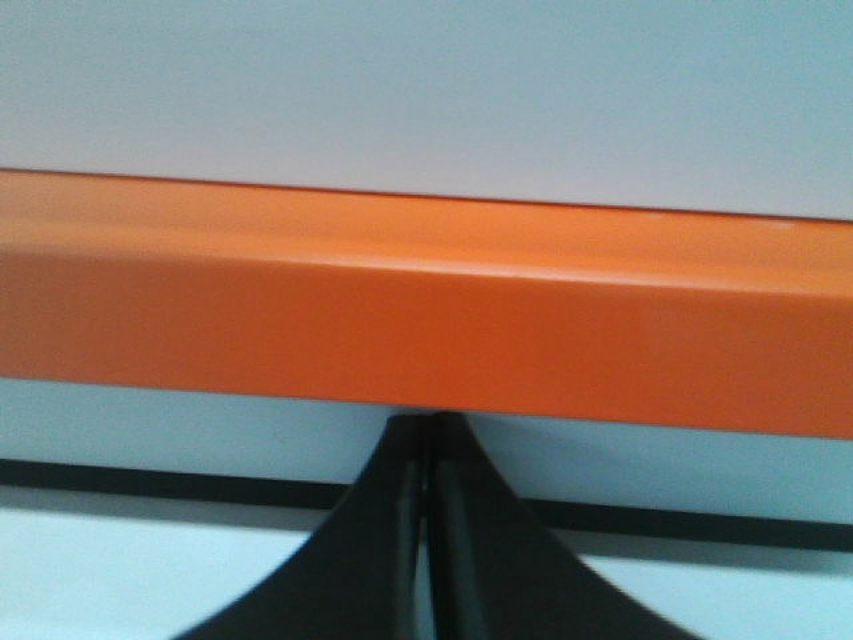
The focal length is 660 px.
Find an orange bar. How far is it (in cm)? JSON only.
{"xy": [683, 319], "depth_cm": 8.2}
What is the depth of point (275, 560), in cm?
13.7
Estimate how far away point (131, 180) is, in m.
0.10
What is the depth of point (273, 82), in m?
0.09
